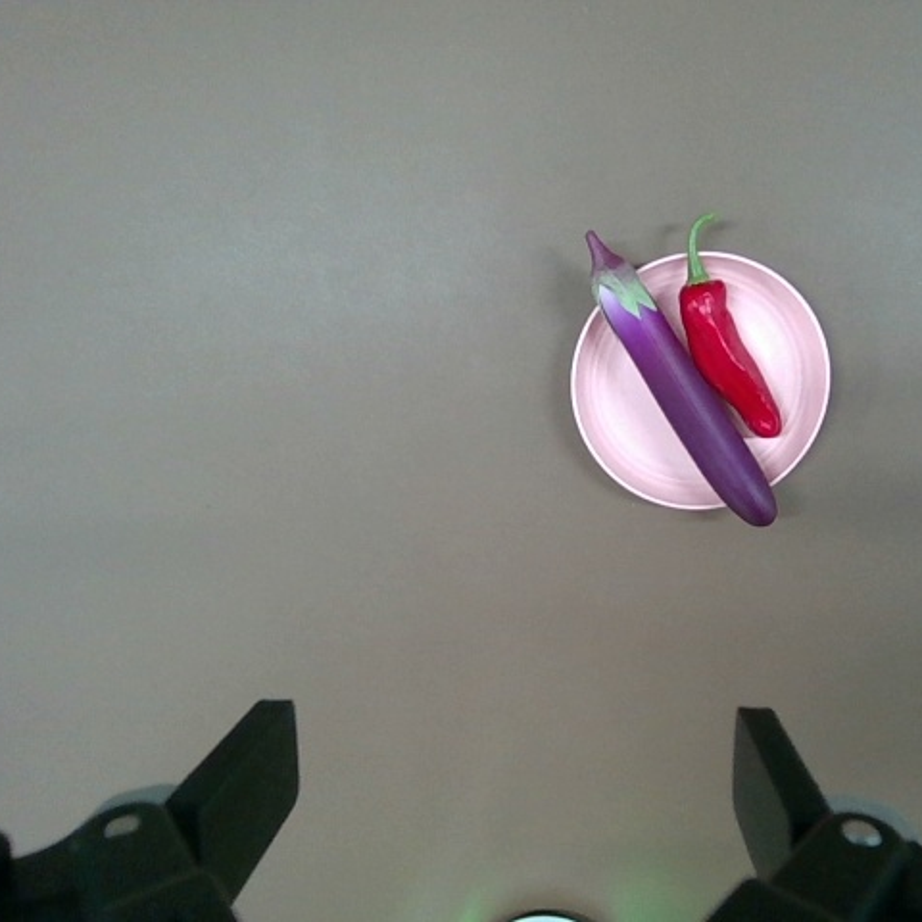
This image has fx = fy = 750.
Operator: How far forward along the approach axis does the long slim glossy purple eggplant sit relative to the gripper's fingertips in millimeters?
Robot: 395
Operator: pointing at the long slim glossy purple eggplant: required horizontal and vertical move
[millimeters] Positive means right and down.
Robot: (108, -70)
